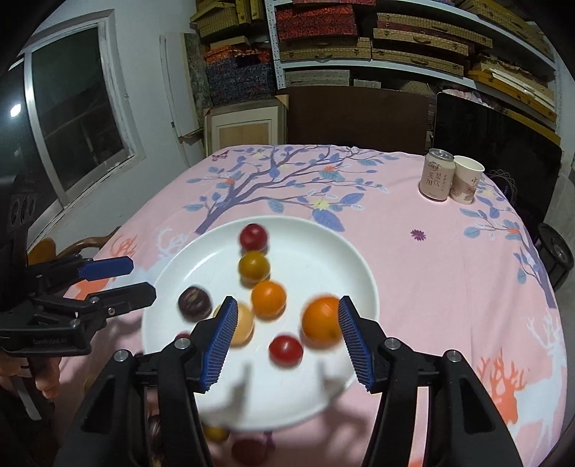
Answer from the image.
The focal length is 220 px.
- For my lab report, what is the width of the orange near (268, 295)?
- 35 millimetres
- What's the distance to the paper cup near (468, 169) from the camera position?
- 293 millimetres
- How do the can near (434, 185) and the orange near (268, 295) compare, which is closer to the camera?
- the orange
